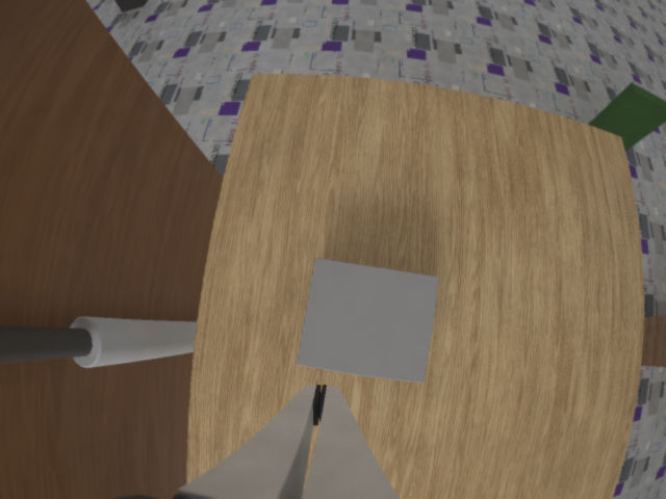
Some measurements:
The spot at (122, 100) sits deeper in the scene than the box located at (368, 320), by 13.9 centimeters.
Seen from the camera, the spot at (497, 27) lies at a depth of 135.6 centimeters.
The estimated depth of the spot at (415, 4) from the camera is 139.8 centimeters.
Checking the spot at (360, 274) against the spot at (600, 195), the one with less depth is the spot at (360, 274).
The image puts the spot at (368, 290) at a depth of 38.6 centimeters.
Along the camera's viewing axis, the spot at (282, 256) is 47.4 centimeters out.
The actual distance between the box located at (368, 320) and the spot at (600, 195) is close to 51.3 centimeters.
